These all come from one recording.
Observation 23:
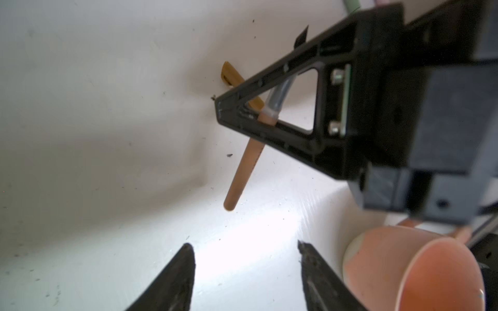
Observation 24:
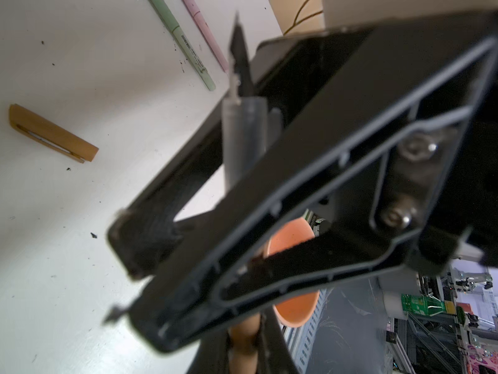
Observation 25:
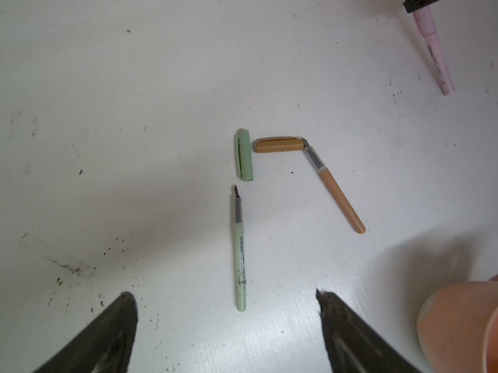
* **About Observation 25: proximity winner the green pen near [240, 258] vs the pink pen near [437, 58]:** the green pen
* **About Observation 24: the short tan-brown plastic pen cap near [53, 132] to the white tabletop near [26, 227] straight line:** 7 cm
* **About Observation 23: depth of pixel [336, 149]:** 8 cm
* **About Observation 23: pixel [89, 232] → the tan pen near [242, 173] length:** 14 cm
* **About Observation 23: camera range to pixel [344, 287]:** 7 cm
